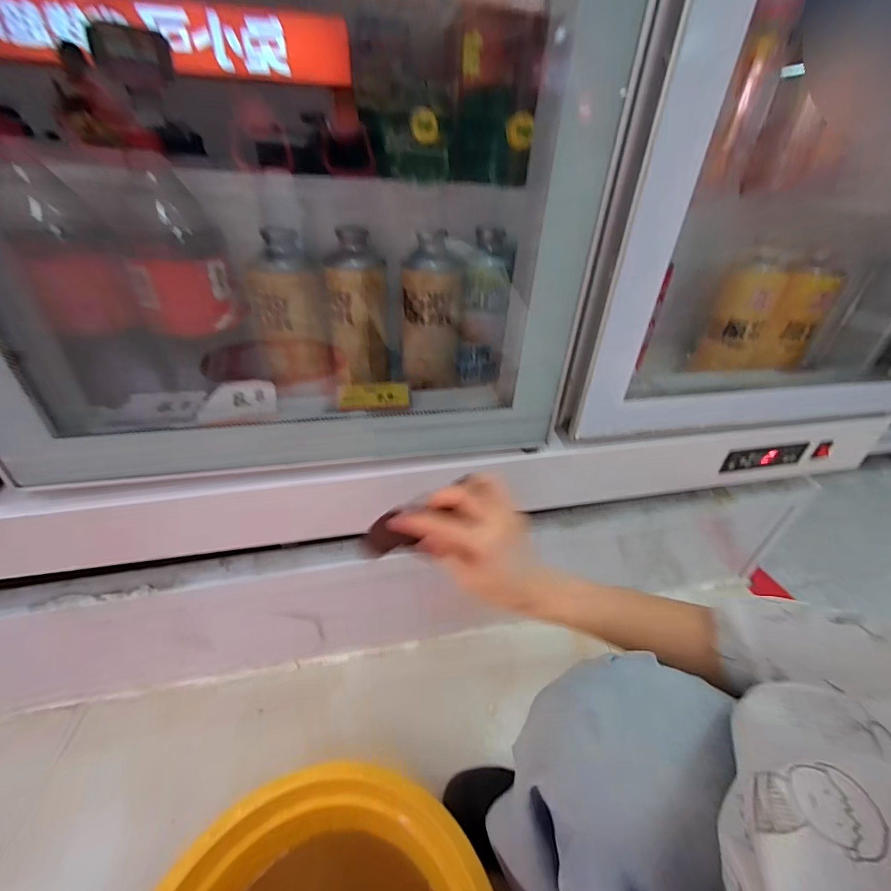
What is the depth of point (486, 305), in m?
0.527
